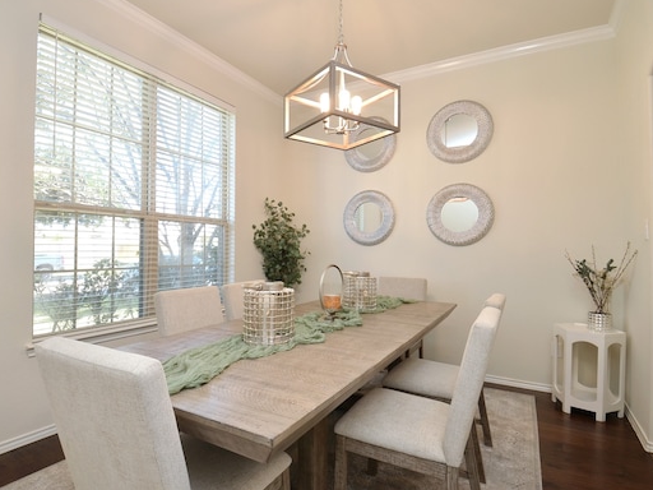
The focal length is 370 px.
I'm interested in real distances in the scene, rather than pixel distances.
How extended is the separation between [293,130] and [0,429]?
91.8 inches

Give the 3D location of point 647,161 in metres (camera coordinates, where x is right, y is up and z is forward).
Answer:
(1.90, 0.49, 2.20)

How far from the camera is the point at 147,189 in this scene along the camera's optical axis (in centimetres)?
282

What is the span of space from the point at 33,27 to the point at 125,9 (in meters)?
0.67

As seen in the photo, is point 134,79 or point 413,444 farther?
point 134,79

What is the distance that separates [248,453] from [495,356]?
2.92m

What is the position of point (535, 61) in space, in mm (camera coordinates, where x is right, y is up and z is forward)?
(1754, 1537, 3131)

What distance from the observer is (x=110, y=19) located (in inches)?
99.9

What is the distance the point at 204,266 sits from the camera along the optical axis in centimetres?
334

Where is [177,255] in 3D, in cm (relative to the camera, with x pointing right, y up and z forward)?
(-126, -10, 307)

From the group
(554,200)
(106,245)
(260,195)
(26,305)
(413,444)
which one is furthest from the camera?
(260,195)

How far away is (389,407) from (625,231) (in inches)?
95.8

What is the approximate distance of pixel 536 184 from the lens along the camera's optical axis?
3.08 metres

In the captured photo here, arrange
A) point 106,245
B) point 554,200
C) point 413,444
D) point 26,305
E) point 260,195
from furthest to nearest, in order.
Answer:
1. point 260,195
2. point 554,200
3. point 106,245
4. point 26,305
5. point 413,444

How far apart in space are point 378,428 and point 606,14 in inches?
130

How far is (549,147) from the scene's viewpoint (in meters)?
3.05

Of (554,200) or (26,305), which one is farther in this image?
(554,200)

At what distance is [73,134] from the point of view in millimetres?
2352

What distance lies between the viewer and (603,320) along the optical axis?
258 centimetres

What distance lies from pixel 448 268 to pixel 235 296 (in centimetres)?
200

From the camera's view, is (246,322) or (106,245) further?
(106,245)

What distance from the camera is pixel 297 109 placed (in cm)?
434

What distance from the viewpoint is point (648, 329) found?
215 cm
